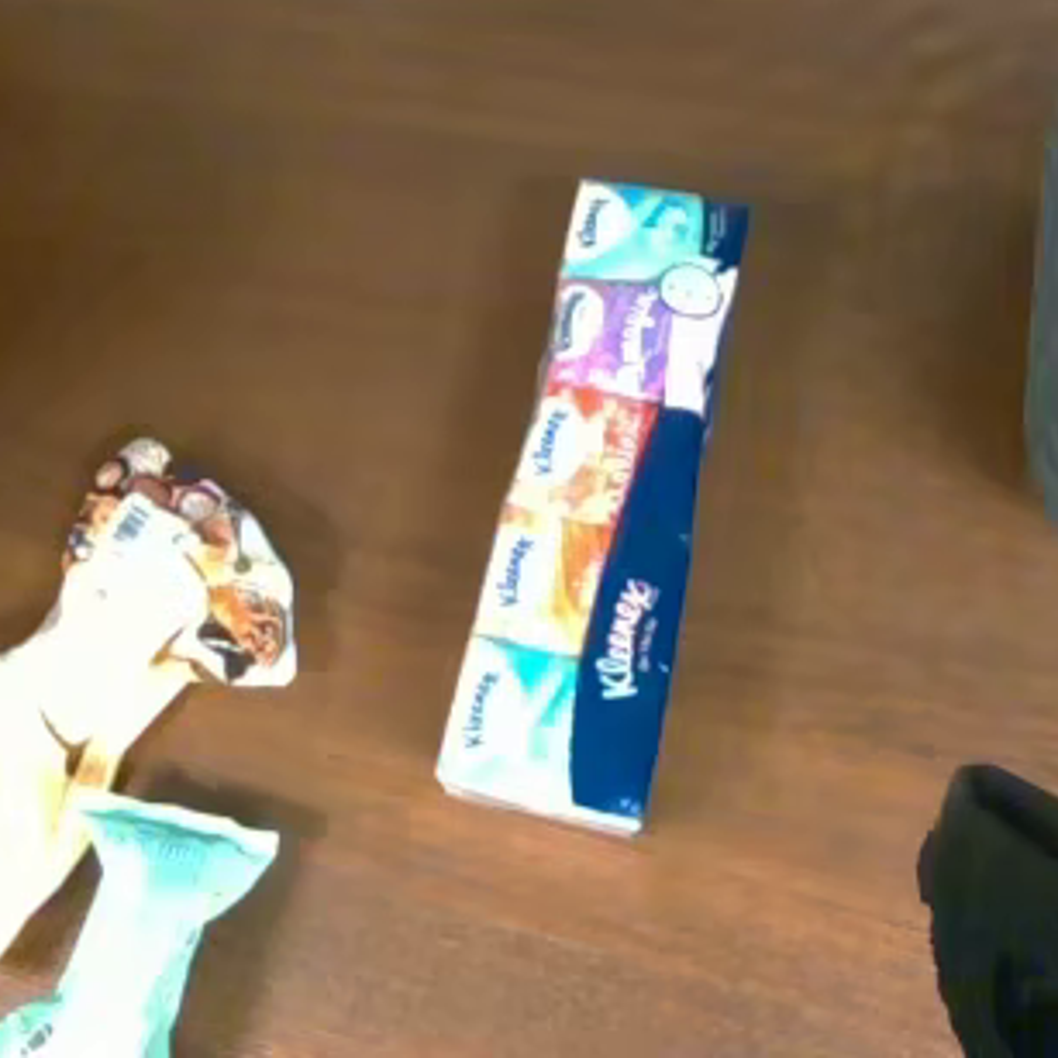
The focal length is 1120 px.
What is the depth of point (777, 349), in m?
0.508
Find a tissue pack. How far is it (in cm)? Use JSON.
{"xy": [608, 508], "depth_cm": 42.9}
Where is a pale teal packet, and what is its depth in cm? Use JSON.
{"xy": [143, 921], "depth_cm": 42.0}
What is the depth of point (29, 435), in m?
0.564
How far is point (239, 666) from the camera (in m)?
0.463
